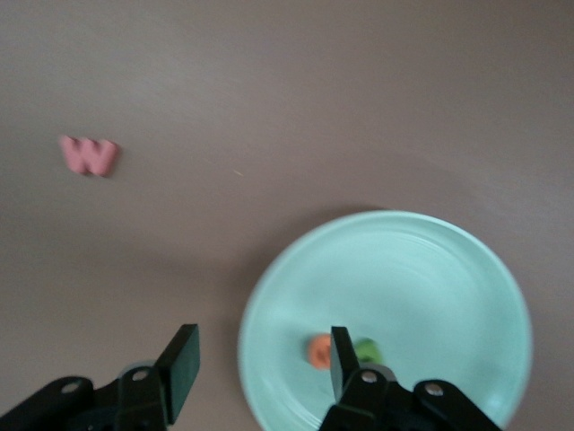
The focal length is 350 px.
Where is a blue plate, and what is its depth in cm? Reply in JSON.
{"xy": [413, 285], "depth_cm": 24.9}
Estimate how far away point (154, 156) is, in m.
0.246
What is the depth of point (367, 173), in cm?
24.8
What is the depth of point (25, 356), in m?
0.261
